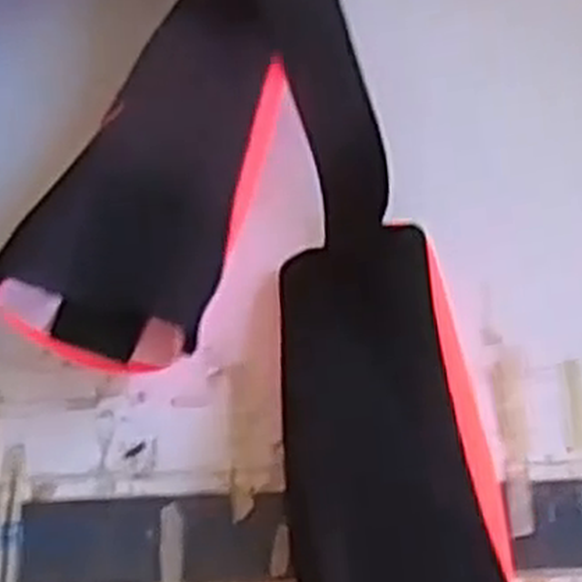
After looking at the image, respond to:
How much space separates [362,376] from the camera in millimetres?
453

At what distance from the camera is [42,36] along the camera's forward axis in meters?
0.580

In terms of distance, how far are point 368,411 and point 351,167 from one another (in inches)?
4.90

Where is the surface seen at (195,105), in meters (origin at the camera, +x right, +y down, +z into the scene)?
(-0.045, -0.087, 0.492)

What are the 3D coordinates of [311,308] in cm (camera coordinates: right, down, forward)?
(0.9, 0.8, 48.3)

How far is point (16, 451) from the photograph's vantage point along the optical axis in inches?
18.69

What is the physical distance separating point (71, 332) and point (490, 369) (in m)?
0.195

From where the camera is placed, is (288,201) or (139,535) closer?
(139,535)

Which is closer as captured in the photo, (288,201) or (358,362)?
(358,362)

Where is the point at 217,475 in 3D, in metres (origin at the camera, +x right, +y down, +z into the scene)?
(-0.033, 0.083, 0.469)

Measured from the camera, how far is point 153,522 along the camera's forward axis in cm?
46.0

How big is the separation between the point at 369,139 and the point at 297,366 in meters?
0.117

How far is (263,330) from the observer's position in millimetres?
500

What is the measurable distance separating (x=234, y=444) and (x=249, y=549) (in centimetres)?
4.8

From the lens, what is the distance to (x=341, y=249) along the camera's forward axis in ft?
1.632

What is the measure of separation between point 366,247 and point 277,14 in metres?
0.123

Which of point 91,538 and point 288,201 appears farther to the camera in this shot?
point 288,201

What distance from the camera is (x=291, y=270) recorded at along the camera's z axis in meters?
0.504

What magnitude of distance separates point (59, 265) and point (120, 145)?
0.063m

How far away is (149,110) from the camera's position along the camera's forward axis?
0.496 m

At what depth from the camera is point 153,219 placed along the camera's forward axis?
48.3 cm
